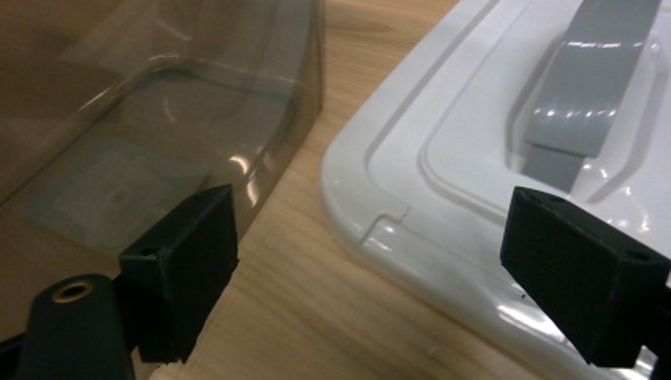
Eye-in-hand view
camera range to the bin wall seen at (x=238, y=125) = 176 mm.
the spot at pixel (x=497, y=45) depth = 194 mm.
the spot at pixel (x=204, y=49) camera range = 218 mm.
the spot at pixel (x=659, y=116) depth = 160 mm.
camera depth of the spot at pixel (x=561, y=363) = 101 mm.
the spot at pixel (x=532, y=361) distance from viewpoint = 106 mm.
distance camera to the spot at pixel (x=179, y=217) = 75 mm.
